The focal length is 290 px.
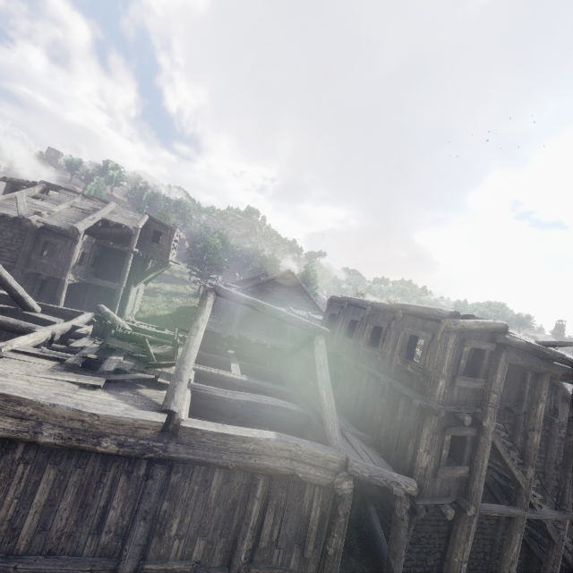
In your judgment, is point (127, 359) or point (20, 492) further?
point (127, 359)

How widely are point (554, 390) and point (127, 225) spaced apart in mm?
26597

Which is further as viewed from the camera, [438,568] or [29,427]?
[438,568]

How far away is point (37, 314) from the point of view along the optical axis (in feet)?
36.9

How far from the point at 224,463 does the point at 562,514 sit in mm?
12753

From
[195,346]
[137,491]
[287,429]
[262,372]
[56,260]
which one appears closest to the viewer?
[137,491]

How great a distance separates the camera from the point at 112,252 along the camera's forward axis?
73.3ft

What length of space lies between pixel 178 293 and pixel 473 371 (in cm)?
3761

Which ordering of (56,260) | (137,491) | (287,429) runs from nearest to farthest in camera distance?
(137,491), (287,429), (56,260)

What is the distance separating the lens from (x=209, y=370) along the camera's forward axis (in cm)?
1103

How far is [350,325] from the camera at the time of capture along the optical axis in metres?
14.8

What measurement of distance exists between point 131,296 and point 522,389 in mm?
25833

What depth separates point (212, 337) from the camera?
1423cm

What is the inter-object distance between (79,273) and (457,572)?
23821 millimetres

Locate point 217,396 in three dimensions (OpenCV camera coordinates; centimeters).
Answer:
(-215, 339, 887)

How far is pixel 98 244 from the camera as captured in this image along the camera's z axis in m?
20.7

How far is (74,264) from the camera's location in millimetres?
18188

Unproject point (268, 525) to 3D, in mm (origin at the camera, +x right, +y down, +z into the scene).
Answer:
(-443, 5755, 6910)

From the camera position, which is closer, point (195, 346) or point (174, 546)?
point (174, 546)

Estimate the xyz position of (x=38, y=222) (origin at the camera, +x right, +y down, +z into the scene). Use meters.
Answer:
(-14.30, -3.70, 16.55)

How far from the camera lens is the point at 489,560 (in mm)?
12203

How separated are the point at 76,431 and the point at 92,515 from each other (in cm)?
182

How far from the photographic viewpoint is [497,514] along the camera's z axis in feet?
30.7
